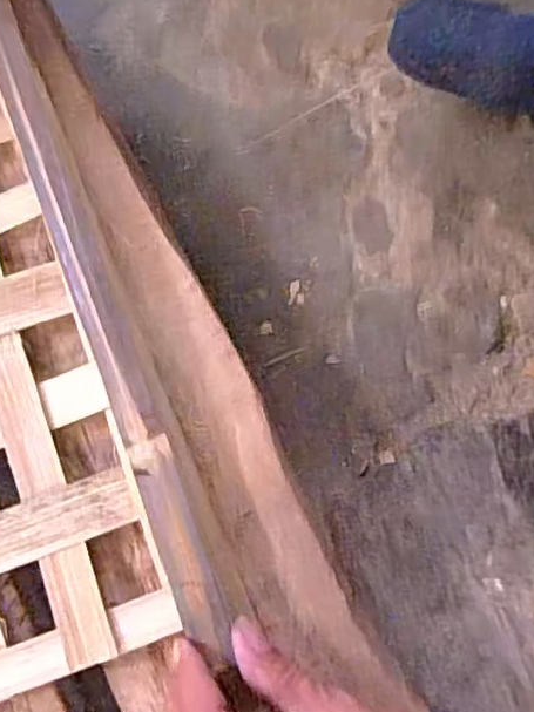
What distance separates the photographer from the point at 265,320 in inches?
16.78

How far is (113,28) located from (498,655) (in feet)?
1.412

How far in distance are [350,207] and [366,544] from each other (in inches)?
7.66

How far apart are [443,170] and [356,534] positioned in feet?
0.716

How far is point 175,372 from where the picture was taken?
13.71 inches

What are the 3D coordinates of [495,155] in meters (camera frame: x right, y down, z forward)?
(0.134, -0.120, 0.451)

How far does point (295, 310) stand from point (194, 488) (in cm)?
14.1

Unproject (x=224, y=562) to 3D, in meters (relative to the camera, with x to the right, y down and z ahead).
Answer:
(-0.020, 0.091, 0.322)

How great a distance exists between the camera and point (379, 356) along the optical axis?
0.431m

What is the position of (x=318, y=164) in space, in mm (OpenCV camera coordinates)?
(29, -116, 444)

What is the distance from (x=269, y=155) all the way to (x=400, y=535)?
23.3cm

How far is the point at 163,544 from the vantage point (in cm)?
32.0

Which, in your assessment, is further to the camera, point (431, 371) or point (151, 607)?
point (431, 371)

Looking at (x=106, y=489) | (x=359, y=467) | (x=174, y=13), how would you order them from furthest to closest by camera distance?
1. (x=174, y=13)
2. (x=359, y=467)
3. (x=106, y=489)

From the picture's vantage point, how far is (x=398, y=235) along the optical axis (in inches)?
17.33

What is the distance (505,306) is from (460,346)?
4.2 centimetres

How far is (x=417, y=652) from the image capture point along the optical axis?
0.382 meters

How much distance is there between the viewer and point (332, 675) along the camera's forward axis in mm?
307

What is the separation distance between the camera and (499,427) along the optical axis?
0.423 metres

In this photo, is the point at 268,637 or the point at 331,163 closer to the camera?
the point at 268,637

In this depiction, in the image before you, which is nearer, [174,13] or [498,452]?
[498,452]

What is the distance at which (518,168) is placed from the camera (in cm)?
45.5

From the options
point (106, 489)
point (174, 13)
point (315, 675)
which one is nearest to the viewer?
point (315, 675)
